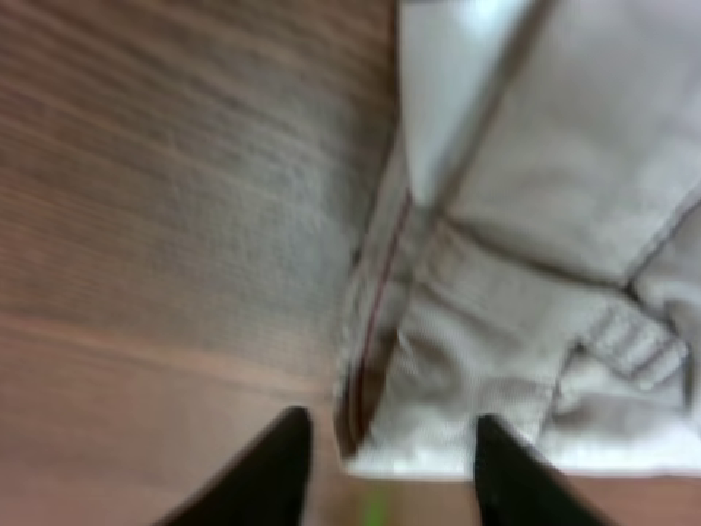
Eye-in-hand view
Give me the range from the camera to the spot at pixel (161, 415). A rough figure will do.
182 mm
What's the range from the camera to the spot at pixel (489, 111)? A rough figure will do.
95 mm
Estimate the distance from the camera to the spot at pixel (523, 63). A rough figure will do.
88 mm
